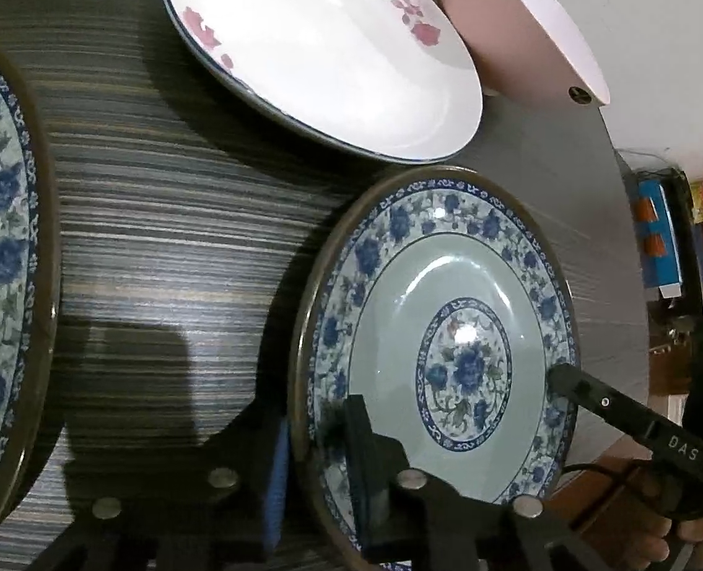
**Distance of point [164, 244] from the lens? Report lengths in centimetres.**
11.3 centimeters, roughly.

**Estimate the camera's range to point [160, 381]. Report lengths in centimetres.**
Estimated at 10.5 centimeters.

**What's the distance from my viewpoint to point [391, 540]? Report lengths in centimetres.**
That's 6.3 centimeters.

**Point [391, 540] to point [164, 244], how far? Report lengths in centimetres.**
Straight line: 10.6 centimeters.

